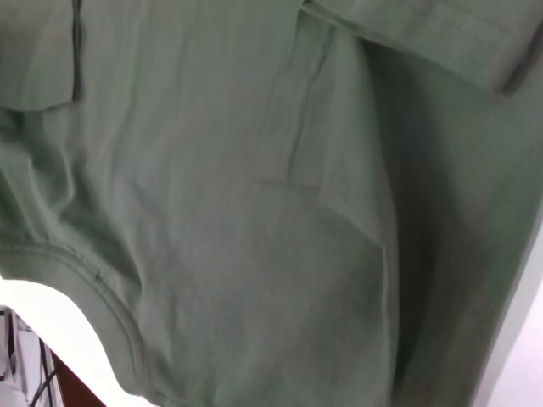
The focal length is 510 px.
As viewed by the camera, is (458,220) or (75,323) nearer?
(458,220)

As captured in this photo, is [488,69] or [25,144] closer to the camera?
[488,69]

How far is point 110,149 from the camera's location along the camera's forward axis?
33.7 cm

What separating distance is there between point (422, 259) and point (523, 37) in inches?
3.61

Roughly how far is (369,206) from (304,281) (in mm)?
50

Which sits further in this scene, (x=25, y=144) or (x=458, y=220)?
(x=25, y=144)

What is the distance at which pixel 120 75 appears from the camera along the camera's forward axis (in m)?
0.34

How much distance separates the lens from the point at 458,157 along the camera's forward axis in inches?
8.11

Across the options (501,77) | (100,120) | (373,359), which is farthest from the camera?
(100,120)

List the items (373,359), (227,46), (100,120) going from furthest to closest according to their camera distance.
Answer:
(100,120), (227,46), (373,359)

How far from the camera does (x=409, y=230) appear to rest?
217 mm

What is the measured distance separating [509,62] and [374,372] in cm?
13.7

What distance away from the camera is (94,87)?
13.84 inches

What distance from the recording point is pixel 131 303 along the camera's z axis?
31.7 cm

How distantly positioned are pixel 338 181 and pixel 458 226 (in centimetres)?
5.5

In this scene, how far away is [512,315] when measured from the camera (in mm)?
197

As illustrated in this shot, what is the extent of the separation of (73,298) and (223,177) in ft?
0.51

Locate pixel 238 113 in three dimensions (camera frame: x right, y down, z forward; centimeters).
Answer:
(-2.0, -4.9, 27.1)

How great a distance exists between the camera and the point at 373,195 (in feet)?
0.72

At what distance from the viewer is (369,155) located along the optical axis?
0.22m

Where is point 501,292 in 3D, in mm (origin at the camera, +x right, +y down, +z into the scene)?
(86, 33, 198)

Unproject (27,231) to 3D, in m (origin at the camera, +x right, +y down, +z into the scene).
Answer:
(-0.188, 0.019, 0.391)

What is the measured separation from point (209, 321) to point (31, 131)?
0.726 ft
